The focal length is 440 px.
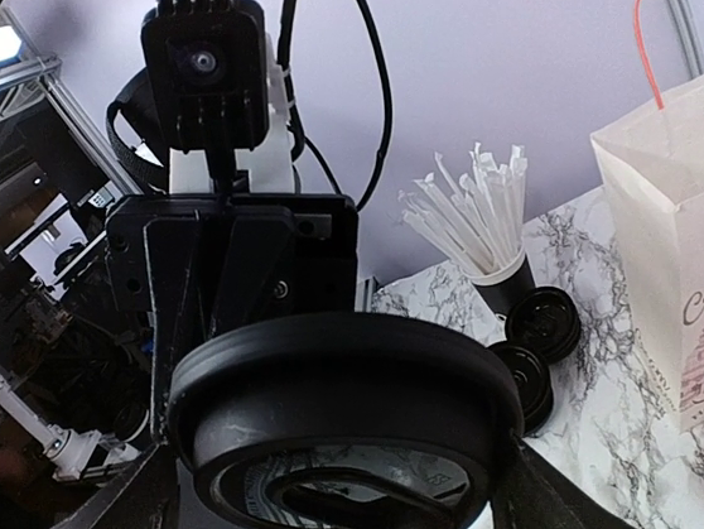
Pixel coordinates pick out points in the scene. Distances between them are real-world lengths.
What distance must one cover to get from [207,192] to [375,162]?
0.580 meters

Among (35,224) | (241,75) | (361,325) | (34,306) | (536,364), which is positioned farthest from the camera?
(35,224)

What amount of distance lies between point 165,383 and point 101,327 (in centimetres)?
233.3

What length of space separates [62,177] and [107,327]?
1439 mm

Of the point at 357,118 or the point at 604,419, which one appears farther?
the point at 357,118

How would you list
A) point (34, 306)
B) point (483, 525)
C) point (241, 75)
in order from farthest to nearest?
point (34, 306) → point (483, 525) → point (241, 75)

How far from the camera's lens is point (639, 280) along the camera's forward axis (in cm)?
30.0

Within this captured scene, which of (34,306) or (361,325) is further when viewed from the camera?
(34,306)

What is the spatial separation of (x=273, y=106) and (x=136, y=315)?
10.4 cm

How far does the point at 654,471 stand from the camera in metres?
0.302

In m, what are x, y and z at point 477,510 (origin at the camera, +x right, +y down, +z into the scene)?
(0.030, 0.057, 0.088)

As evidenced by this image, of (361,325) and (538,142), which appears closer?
(361,325)

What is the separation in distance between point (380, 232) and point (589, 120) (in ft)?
1.411

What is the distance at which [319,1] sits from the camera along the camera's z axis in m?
0.576

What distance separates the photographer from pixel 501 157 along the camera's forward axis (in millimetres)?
694

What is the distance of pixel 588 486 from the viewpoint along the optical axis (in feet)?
1.097

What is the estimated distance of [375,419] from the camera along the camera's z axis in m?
0.070

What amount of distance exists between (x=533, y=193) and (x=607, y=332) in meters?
0.344

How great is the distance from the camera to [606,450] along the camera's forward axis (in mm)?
351

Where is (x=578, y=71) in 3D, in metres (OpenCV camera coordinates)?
(0.375, -0.311, 0.599)

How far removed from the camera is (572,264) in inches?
22.40

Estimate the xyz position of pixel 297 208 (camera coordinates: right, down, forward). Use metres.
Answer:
(-0.021, -0.022, 0.167)

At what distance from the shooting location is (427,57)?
61.4 cm
